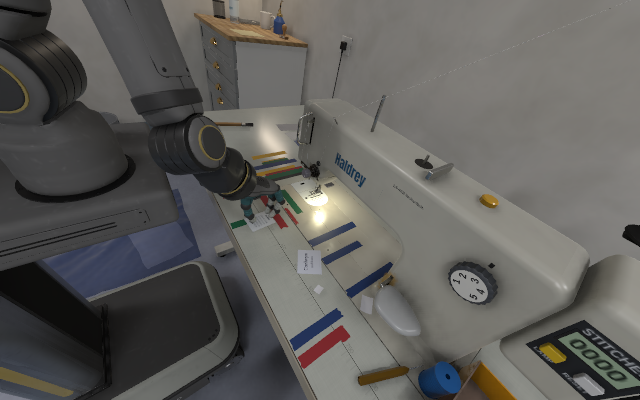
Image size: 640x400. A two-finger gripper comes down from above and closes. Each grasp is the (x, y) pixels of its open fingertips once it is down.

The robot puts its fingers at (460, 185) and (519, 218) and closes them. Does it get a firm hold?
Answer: Yes

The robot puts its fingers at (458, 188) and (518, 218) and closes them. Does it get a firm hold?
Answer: Yes

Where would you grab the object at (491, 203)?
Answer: [[470, 191], [506, 213]]

